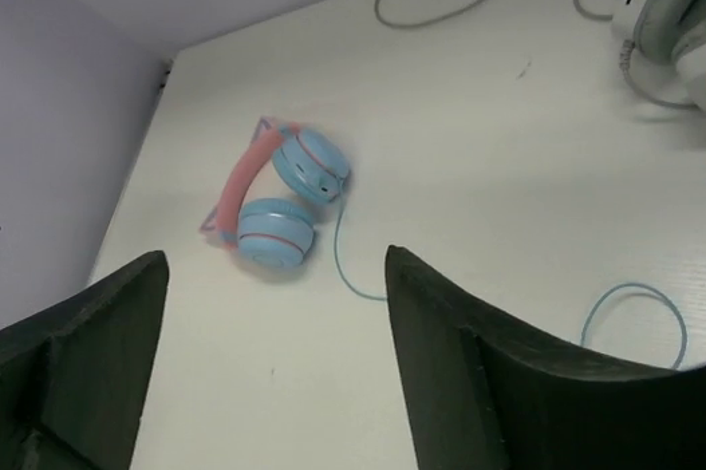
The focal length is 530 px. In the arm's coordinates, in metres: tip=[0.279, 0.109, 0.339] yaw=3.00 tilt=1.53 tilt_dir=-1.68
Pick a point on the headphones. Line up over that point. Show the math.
Headphones: at (280, 213)
Going straight down, the gripper lands at: (582, 439)
Error right in the picture ≈ -0.195 m
Error up in the picture ≈ 0.222 m
Picture right, in the arm's axes = (cos(yaw), sin(yaw)) = (cos(3.00), sin(3.00)) = (-0.990, 0.141)
Picture up, in the arm's axes = (-sin(yaw), cos(yaw)) = (-0.141, -0.990)
Move = error right · picture right + error up · picture up = -0.195 · (-0.990, 0.141) + 0.222 · (-0.141, -0.990) = (0.162, -0.247) m
Goal = tip + move = (0.279, 0.109) + (0.162, -0.247) = (0.441, -0.138) m
Length of the move = √(0.162² + (-0.247)²) = 0.295 m
Lined up before moving (within 0.02 m)? 0.295 ≥ 0.02, so no
